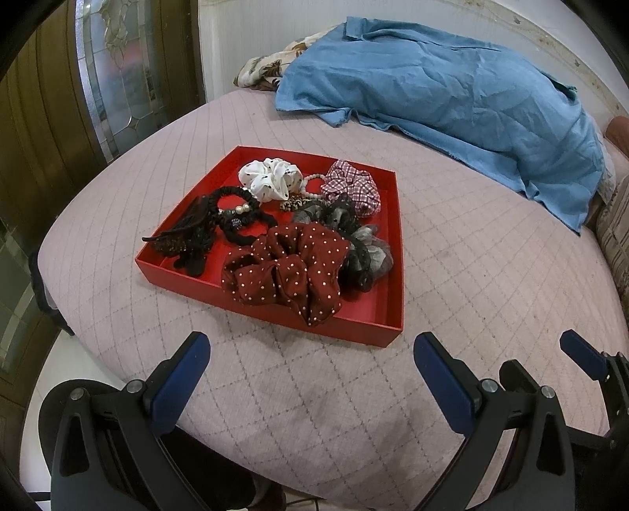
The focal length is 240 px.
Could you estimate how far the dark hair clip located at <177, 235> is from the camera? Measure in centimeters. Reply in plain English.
Measured from the camera, the dark hair clip located at <177, 235> is 19.3 cm away.

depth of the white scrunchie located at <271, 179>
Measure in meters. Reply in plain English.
Looking through the camera, the white scrunchie located at <271, 179> is about 0.261 m away.

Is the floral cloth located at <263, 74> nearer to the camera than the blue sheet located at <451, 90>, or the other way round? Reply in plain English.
Between the blue sheet located at <451, 90> and the floral cloth located at <263, 74>, the one that comes first in depth is the blue sheet.

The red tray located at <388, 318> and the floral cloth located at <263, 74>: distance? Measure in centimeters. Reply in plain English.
The Euclidean distance from the red tray located at <388, 318> to the floral cloth located at <263, 74> measures 75.9 cm.

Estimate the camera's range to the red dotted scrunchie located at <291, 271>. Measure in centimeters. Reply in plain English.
Relative to the camera, the red dotted scrunchie located at <291, 271> sits at a depth of 14.7 cm.

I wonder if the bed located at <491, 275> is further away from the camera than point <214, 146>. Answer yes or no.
No.

